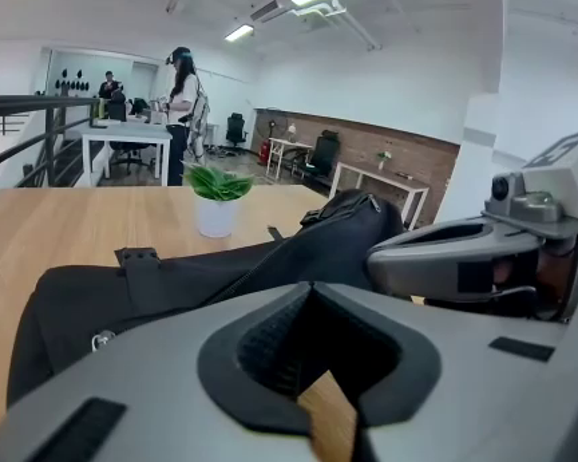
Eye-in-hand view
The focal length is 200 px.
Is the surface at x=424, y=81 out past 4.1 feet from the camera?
yes

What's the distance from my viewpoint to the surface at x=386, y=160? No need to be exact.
approx. 9 feet

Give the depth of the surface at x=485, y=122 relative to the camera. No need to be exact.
approx. 5 feet

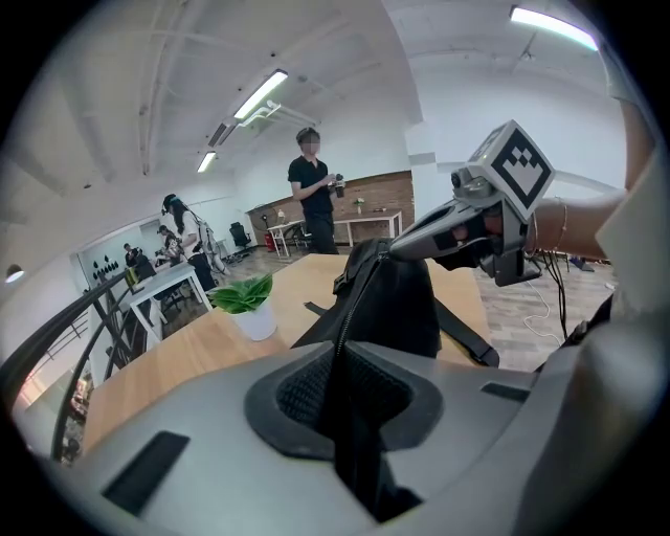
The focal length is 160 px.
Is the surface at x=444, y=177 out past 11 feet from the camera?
no

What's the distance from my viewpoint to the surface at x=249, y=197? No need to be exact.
approx. 15 feet

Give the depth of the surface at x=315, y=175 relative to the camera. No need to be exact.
approx. 4 feet

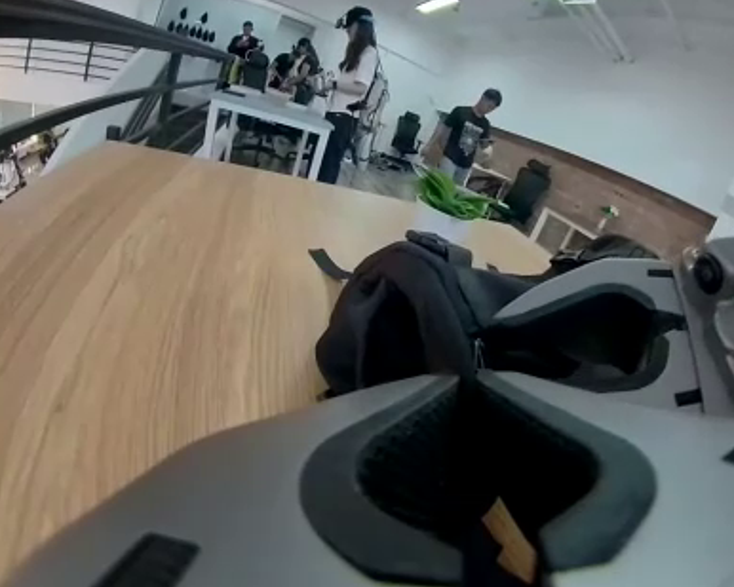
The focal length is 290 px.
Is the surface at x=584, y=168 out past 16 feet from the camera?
no

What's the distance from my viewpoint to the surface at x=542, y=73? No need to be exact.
approx. 9 feet

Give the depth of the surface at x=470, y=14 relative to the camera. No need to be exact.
approx. 10 feet

